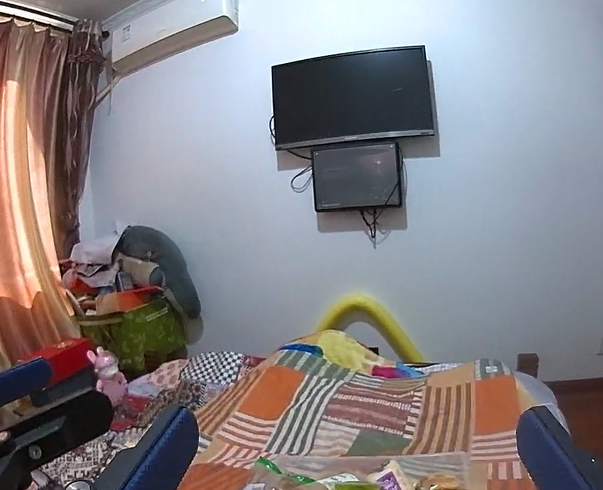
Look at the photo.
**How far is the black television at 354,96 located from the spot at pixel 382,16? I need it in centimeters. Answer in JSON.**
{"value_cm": 48.2}

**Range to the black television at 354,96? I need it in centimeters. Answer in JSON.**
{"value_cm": 163.1}

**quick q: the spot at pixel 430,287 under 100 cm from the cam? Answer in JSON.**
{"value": false}

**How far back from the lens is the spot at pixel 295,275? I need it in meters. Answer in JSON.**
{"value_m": 1.872}

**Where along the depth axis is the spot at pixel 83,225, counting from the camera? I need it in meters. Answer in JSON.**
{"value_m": 2.203}

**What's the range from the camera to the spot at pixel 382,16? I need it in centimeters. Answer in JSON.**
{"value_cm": 161.6}

